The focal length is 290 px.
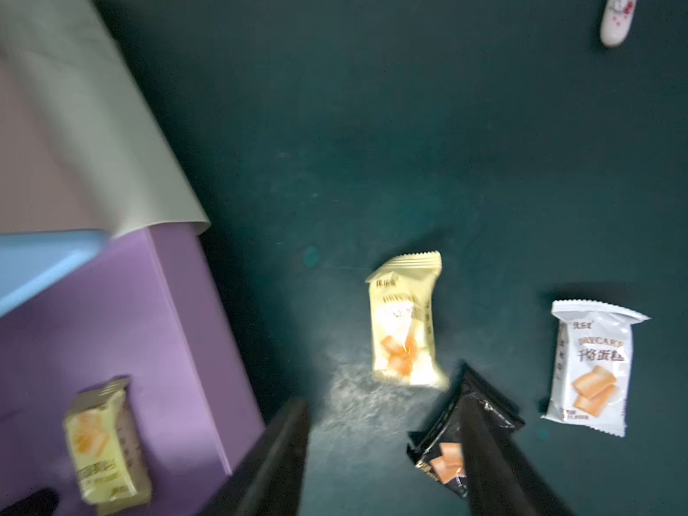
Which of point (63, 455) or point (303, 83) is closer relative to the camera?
point (303, 83)

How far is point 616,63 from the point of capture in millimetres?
182

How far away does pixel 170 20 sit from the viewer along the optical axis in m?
0.237

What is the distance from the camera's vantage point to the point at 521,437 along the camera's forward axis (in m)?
0.213

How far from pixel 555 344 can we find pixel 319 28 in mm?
278

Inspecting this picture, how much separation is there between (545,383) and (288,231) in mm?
221

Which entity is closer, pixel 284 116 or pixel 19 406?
pixel 284 116

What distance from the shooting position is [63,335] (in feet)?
0.869

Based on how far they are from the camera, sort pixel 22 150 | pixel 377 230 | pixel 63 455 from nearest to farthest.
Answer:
pixel 22 150 → pixel 377 230 → pixel 63 455

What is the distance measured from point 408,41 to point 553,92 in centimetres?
10.7

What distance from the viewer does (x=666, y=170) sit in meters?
0.181

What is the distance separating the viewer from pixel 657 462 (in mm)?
198

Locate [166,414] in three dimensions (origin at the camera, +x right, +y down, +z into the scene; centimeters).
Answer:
(-14.2, 11.8, 25.3)

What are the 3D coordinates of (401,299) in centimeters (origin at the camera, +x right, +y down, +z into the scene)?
(3.7, 2.5, 18.5)

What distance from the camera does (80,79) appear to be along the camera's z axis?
0.169 meters

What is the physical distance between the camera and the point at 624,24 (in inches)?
6.94

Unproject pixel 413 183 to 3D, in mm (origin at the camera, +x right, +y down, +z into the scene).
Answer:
(52, -51, 212)

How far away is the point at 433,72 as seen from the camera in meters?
0.204

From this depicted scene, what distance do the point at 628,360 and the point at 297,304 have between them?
238mm

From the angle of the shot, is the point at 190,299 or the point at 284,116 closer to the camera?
the point at 190,299

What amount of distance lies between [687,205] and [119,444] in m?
0.439

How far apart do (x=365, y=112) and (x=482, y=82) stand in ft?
0.279

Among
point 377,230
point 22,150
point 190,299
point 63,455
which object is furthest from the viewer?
point 63,455
